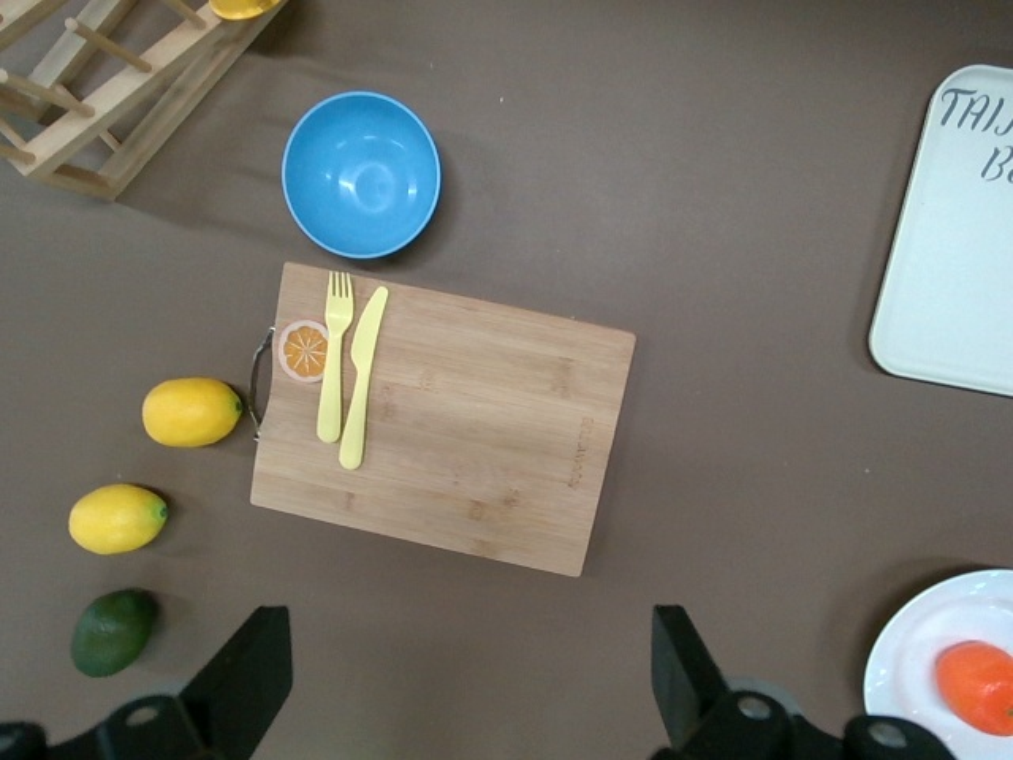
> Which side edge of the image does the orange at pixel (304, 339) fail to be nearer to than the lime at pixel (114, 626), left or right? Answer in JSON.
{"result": "left"}
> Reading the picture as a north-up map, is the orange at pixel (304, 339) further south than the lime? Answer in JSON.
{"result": "no"}
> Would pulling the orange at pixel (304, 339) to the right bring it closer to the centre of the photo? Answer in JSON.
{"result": "yes"}
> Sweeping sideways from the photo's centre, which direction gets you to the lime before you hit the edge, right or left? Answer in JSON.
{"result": "left"}
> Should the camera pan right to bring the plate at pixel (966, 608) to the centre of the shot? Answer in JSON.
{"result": "yes"}
